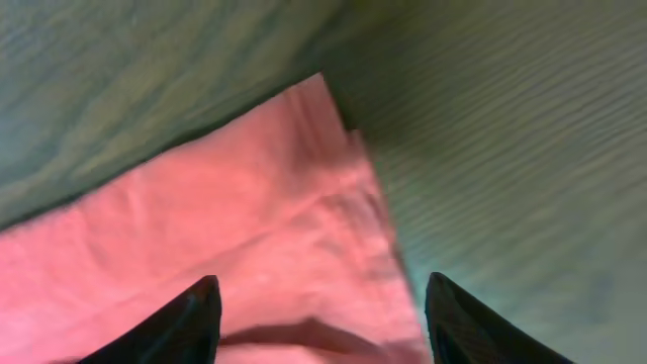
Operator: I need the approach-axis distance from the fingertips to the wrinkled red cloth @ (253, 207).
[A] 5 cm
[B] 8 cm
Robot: B
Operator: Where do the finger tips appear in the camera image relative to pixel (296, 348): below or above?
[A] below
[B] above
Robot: B
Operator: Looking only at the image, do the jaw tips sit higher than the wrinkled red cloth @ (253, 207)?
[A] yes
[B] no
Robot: B
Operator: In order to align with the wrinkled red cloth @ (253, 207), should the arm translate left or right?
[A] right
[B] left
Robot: B
